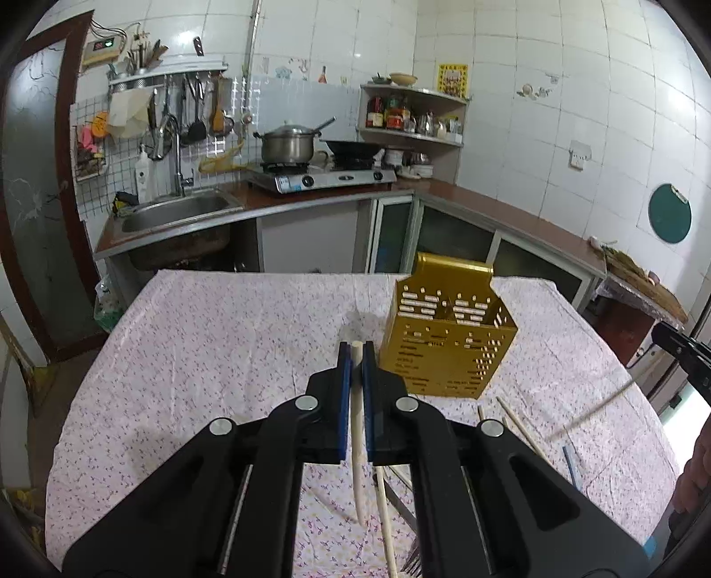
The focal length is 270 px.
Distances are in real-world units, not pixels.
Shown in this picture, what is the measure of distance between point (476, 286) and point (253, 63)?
151.5 centimetres

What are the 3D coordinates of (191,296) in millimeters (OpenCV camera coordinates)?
(-310, 25, 455)

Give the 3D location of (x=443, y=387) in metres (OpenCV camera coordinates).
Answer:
(0.117, 0.139, 0.334)

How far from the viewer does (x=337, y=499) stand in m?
0.215

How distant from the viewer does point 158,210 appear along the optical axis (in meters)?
0.906

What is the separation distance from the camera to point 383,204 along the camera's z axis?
1353 millimetres

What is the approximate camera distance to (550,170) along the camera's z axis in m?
1.271

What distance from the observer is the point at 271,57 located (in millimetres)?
1060

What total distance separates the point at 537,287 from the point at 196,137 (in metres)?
1.417

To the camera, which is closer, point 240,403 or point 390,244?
point 240,403

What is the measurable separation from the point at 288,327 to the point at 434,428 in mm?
380

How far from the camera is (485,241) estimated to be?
4.109 feet

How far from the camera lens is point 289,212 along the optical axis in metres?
1.073

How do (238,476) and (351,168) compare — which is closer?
(238,476)

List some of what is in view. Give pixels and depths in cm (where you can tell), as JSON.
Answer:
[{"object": "pot", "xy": [287, 145], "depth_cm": 104.9}, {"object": "sink", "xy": [178, 214], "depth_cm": 91.8}, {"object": "wok", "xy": [353, 147], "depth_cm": 129.0}, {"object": "blue-handled utensil", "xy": [571, 465]}, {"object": "pale chopstick", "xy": [358, 427]}, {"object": "table", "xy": [213, 347], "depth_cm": 36.6}]

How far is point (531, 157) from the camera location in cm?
133.5

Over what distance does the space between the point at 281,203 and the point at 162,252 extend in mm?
486

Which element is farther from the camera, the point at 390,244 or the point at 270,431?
the point at 390,244
